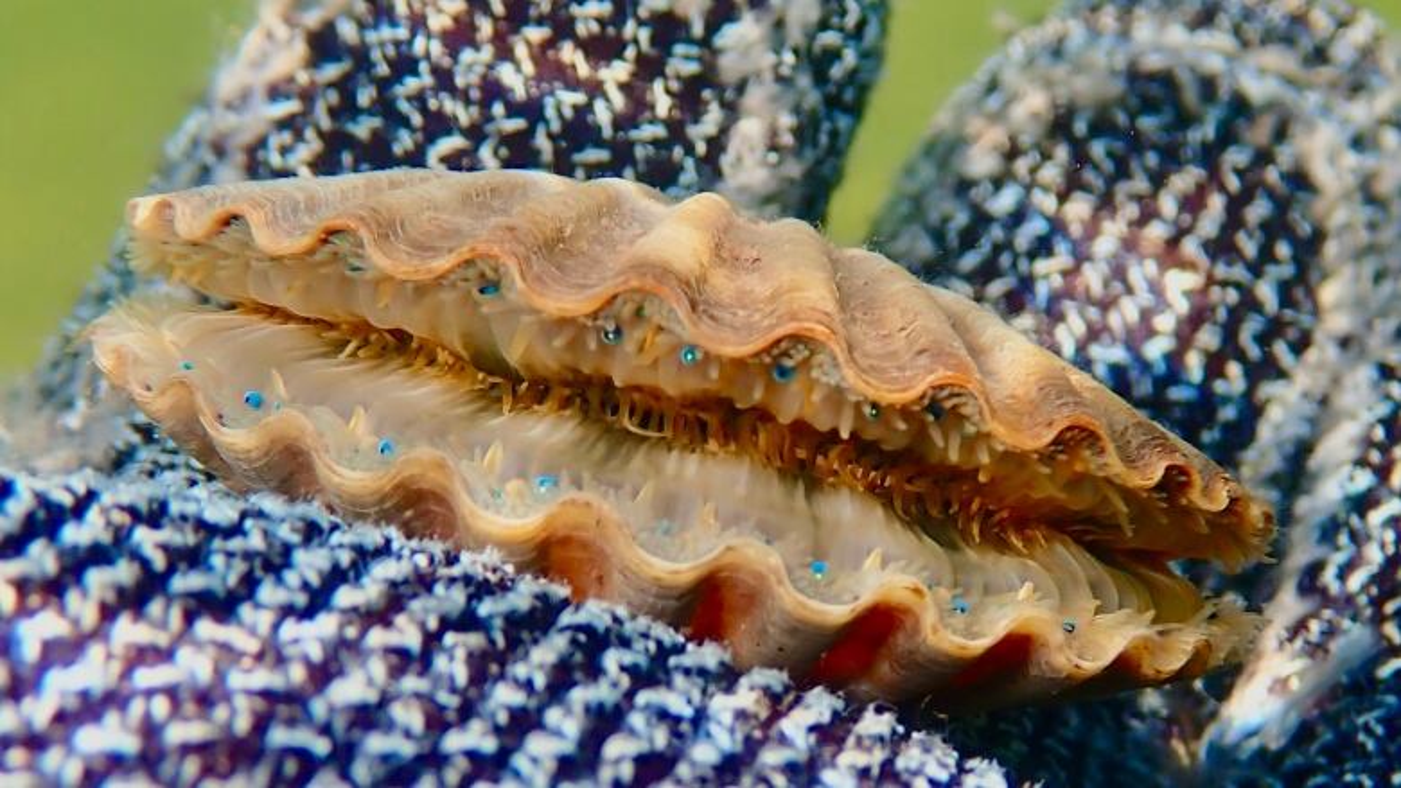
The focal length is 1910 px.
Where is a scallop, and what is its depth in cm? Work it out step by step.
Position in the image: (690, 422)
Endpoints: (133, 261), (1256, 620)
Size in pixels = sqrt((1256 - 133)^2 + (620 - 261)^2) = 1179 px
Real size: about 5.0 cm
Distance = focal length * real size / size in pixels = 1910 * 5.0 / 1179 = 8.1 cm
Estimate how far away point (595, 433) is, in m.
0.08
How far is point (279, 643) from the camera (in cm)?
6.9
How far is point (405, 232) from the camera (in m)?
0.08
